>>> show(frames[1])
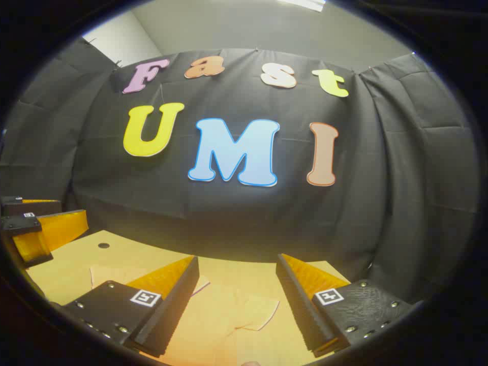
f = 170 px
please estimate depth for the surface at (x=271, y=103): 64.8 centimeters.
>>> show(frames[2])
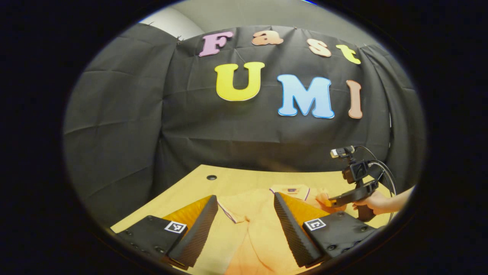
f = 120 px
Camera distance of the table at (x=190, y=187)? 50.0 centimeters.
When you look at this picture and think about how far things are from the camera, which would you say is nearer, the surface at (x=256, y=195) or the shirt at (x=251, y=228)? The shirt at (x=251, y=228).
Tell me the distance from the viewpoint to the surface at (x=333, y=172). 64.8 centimeters.
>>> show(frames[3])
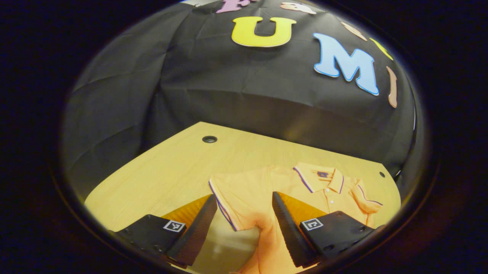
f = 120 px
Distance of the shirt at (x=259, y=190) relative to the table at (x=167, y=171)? 21.6 centimeters.
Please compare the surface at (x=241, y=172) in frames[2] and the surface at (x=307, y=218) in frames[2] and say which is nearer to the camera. The surface at (x=307, y=218) in frames[2].
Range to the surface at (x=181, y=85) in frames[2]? 78.6 centimeters.
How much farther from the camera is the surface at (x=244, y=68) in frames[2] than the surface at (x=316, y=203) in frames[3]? 47.8 centimeters.
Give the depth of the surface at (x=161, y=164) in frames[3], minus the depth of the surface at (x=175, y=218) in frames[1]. -33.8 centimeters.
